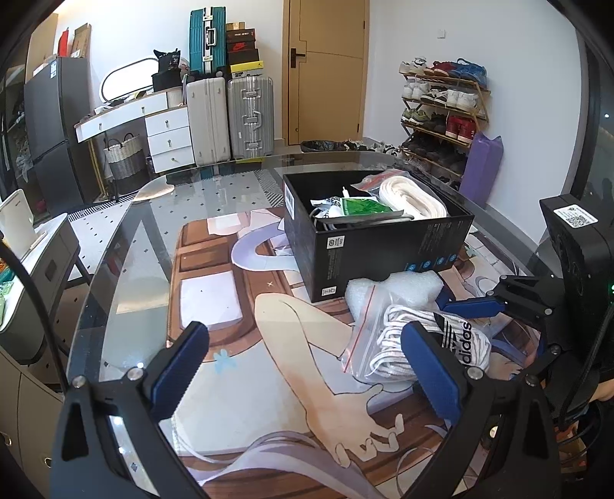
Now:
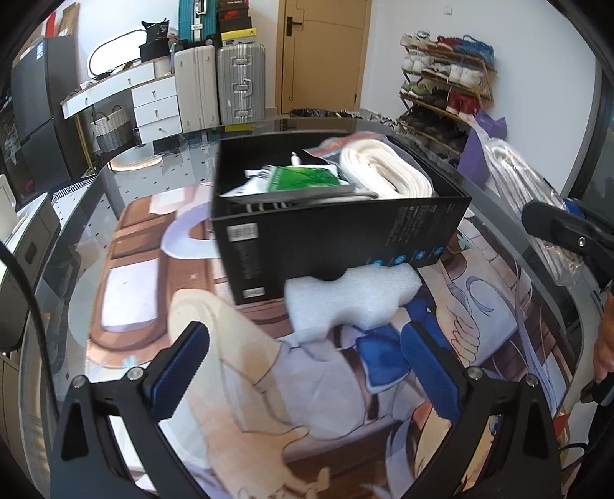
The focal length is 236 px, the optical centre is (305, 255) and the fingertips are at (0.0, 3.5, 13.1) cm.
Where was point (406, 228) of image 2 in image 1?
[432, 240]
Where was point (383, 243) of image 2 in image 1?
[416, 251]
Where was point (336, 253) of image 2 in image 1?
[386, 260]
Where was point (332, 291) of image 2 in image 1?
[381, 289]
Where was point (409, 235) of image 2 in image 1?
[433, 245]
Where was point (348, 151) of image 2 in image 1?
[385, 186]
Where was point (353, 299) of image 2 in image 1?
[397, 295]
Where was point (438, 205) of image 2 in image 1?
[452, 223]
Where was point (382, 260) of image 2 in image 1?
[415, 264]
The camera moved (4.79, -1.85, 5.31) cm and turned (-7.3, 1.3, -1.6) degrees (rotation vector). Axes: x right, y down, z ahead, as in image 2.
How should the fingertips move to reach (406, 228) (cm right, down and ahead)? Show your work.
In image 1: (432, 240)
Lens distortion: too large to triangulate
Depth ≈ 14.5 cm
Right of the camera ≈ 6.7 cm
Down from the camera ≈ -1.7 cm
Offset = (right, down, depth) − fingertips = (6.7, -1.7, 14.5) − (0.0, 3.5, 13.1) = (6.7, -5.2, 1.4) cm
Between the fingers? no
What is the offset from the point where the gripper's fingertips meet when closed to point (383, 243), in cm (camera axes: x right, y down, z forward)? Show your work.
In image 1: (416, 251)
Lens distortion: too large to triangulate
Depth ≈ 14.8 cm
Right of the camera = (x − centre x) × depth ÷ focal length = (383 − 305) × 14.8 ÷ 236 = 4.9 cm
Down from the camera = (y − centre y) × depth ÷ focal length = (243 − 255) × 14.8 ÷ 236 = -0.8 cm
Offset = (right, down, depth) − fingertips = (4.9, -0.8, 14.8) − (0.0, 3.5, 13.1) = (4.9, -4.3, 1.7) cm
Between the fingers? no
